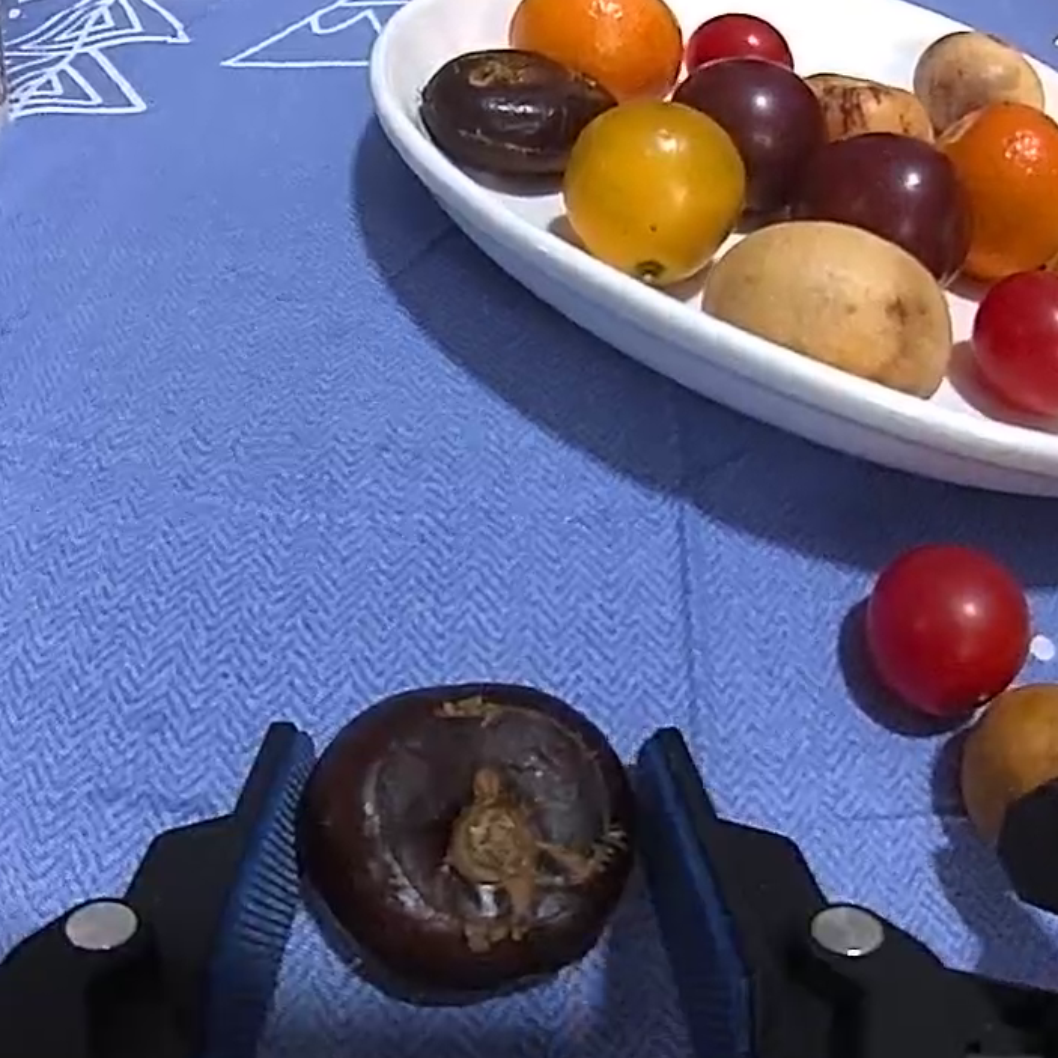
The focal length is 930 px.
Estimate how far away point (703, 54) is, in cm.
23.4
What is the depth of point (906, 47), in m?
0.275
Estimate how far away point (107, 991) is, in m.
0.069
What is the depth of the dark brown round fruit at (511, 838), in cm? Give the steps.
Real size ≈ 3.8 cm
Edge pixels: (299, 858), (631, 828)
Apparent size = √((631 − 299)² + (858 − 828)²) = 333 px
Depth = focal length × real size / apparent size = 930 × 3.8 / 333 = 10.6 cm
